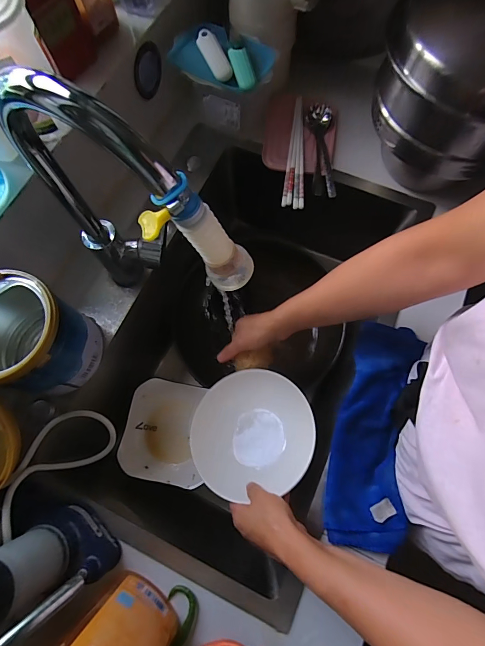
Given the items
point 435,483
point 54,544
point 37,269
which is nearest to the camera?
point 435,483

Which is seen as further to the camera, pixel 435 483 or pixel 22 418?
pixel 22 418

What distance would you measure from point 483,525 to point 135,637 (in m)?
0.325

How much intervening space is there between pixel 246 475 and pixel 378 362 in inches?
9.45

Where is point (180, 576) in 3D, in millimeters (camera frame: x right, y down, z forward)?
(-77, 312, 415)

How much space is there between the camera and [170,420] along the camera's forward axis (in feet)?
1.938

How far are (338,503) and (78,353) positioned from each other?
38.6cm

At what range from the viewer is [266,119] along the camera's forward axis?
2.035 ft

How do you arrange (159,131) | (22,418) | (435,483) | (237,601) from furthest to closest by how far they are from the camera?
(159,131) > (22,418) > (237,601) > (435,483)

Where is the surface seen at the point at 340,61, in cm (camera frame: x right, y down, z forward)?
(19.5, -51.8, 66.7)

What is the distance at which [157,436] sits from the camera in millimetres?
584

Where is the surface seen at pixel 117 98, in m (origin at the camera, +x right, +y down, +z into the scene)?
(-0.196, -0.353, 0.529)

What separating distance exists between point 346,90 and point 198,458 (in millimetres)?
752

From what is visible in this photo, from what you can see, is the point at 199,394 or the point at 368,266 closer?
the point at 368,266

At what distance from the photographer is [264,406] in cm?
51.7

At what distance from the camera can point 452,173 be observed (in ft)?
1.529

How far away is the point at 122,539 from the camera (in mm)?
424

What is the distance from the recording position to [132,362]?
628 mm

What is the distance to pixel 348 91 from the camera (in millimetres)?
689

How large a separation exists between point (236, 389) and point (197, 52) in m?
0.513

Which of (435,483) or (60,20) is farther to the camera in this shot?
(60,20)

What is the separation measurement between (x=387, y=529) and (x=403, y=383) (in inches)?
7.07

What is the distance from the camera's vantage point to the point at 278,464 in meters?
0.481
